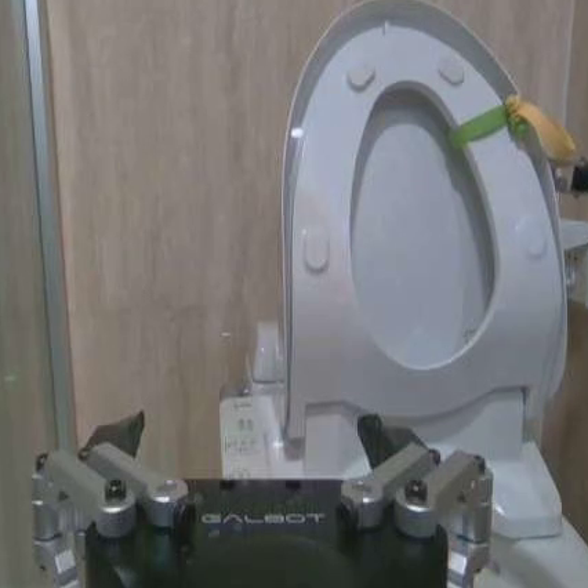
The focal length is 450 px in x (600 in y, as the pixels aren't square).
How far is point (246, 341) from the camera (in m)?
0.940
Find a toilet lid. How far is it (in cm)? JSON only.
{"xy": [421, 267], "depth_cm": 65.3}
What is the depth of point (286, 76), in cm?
87.1
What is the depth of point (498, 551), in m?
0.608
